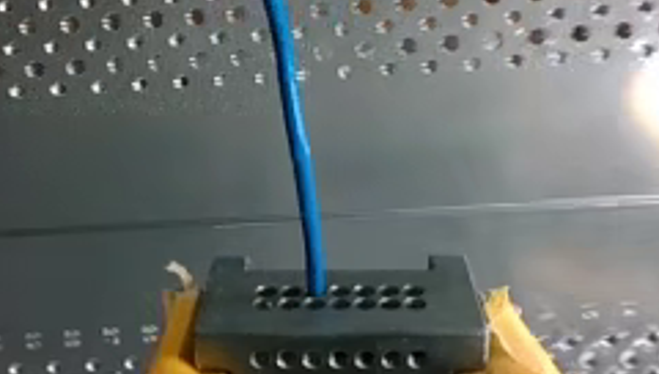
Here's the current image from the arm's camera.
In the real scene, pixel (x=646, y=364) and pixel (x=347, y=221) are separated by 165 mm, point to point.
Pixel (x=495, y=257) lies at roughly 407 mm from the camera.
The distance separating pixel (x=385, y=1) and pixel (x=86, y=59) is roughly 146 mm.
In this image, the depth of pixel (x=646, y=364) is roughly 412 mm.
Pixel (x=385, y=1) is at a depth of 391 mm.
